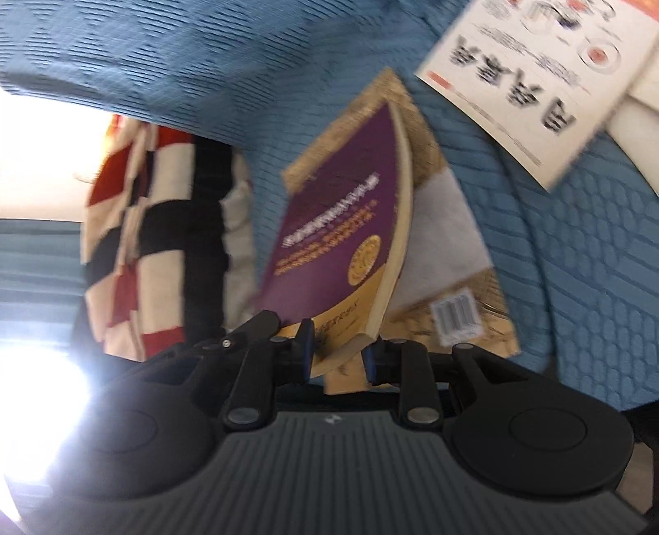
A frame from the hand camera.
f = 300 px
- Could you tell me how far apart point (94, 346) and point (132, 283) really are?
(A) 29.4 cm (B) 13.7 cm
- A
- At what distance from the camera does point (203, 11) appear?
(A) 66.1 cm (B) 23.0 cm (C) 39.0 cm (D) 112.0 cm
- B
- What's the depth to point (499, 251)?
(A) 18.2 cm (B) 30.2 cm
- A
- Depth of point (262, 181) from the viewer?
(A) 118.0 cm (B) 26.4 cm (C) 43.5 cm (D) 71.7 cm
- C
